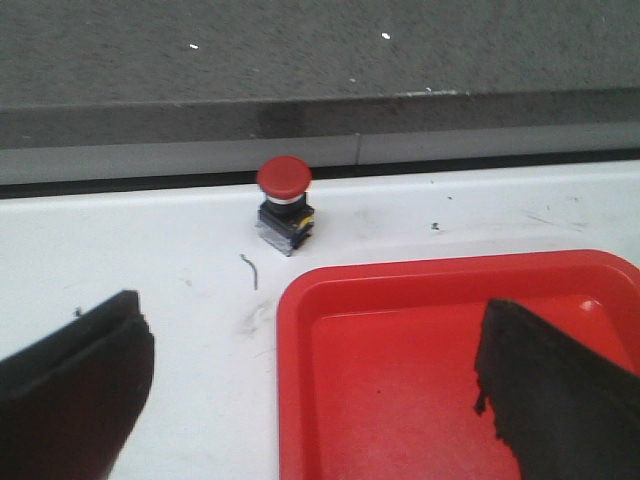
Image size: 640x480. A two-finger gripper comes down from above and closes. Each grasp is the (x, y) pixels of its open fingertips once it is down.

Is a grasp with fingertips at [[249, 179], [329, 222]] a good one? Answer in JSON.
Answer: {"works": true}

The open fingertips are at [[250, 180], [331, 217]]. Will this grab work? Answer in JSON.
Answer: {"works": true}

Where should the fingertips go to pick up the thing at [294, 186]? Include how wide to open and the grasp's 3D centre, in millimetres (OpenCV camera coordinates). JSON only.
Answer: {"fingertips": [[246, 205], [325, 199]], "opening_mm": 59, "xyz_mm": [-26, -12, 368]}

